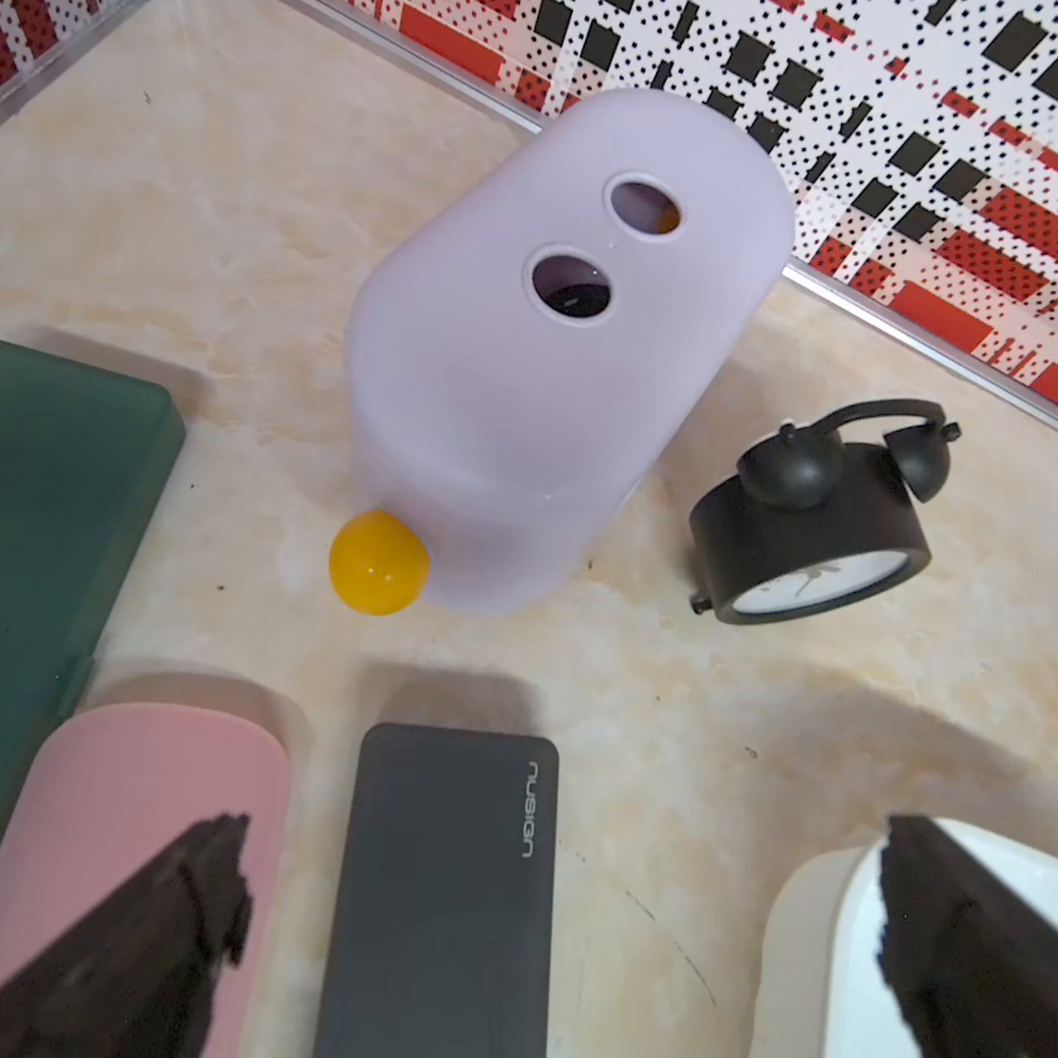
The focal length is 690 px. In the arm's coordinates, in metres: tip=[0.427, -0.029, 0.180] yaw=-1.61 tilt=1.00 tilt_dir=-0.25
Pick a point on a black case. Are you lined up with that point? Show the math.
Black case: at (447, 919)
Spot straight below the gripper: (415, 859)
Offset right in the image ≈ 0.012 m
Offset up in the image ≈ -0.016 m
Image right, in the arm's axes = (cos(yaw), sin(yaw)) = (cos(-1.61), sin(-1.61)) = (-0.039, -0.999)
Image up, in the arm's axes = (-sin(yaw), cos(yaw)) = (0.999, -0.039)
Move = offset right * image right + offset up * image up = 0.012 * (-0.039, -0.999) + (-0.016) * (0.999, -0.039) = (-0.016, -0.011) m
Goal = tip + move = (0.427, -0.029) + (-0.016, -0.011) = (0.411, -0.040) m
Length of the move = sqrt((-0.016)^2 + (-0.011)^2) = 0.019 m
Lined up (within 0.02 m)? 0.019 < 0.02, so yes
